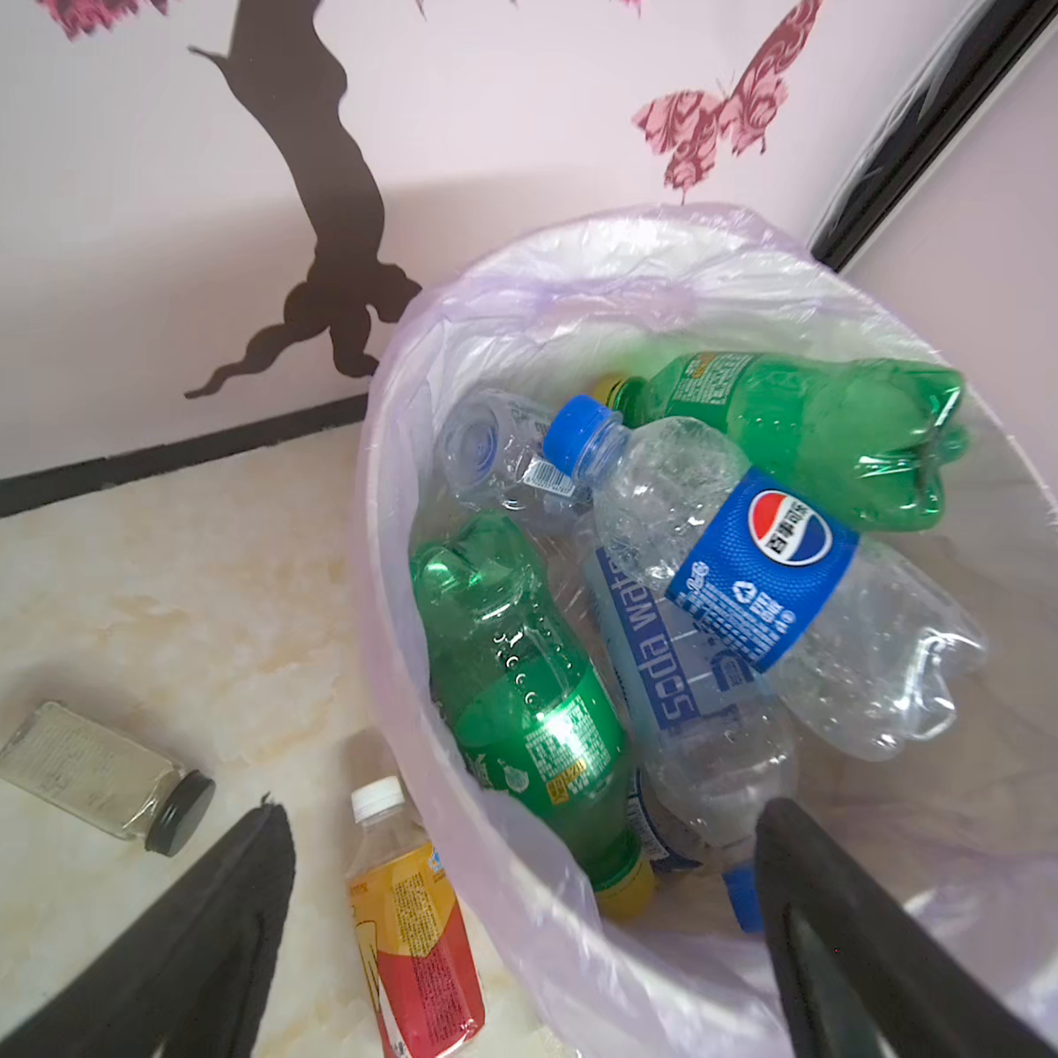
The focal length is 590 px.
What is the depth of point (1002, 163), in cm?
61.6
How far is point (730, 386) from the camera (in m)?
0.248
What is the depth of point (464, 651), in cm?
22.0
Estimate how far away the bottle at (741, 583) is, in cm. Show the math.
True span ≈ 5.3 cm
Edge pixels: (705, 627), (809, 504)
Span in pixels = sqrt((809 - 705)^2 + (627 - 504)^2) = 161 px
Distance from the camera = focal length * true span / span in pixels = 590 * 5.3 / 161 = 19.4 cm
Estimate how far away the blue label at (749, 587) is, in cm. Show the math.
True span ≈ 5.2 cm
Edge pixels: (717, 635), (808, 504)
Span in pixels = sqrt((808 - 717)^2 + (635 - 504)^2) = 160 px
Distance from the camera = focal length * true span / span in pixels = 590 * 5.2 / 160 = 19.2 cm
